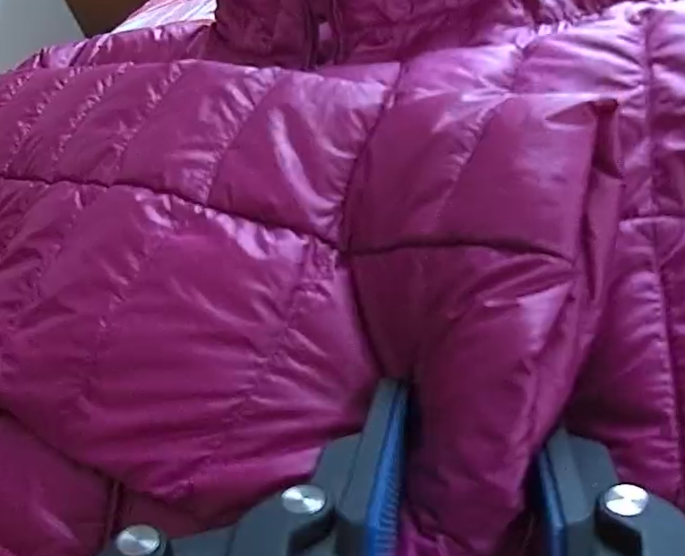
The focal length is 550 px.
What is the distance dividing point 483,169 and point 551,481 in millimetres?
65

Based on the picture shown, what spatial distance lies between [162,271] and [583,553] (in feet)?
0.378

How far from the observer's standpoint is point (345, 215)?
13.5 centimetres

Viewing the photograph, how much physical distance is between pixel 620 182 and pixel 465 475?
0.231 feet

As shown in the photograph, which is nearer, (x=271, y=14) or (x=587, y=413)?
(x=587, y=413)

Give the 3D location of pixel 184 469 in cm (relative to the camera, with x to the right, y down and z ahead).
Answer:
(-3.7, 4.3, 11.6)

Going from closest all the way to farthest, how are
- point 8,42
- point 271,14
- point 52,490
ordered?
point 52,490 → point 271,14 → point 8,42

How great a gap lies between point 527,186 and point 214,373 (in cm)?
7.9

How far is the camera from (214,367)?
0.401ft

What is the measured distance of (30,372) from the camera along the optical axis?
0.146 m

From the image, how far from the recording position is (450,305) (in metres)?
0.103

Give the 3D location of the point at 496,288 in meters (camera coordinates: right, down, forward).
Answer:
(0.028, 0.002, 0.099)

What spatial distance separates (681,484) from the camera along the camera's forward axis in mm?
82

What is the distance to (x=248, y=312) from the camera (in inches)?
4.96

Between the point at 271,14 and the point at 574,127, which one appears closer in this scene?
the point at 574,127

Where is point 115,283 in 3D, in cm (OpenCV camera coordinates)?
(-6.3, 0.2, 14.2)

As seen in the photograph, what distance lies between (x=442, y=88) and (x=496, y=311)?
0.087m

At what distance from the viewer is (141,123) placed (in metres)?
0.175

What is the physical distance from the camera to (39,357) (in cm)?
14.6

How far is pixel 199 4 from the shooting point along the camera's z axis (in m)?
0.406

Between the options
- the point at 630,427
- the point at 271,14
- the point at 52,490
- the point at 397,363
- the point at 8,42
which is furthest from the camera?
the point at 8,42

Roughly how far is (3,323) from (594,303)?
0.180 m

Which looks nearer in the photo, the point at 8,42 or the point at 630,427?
the point at 630,427
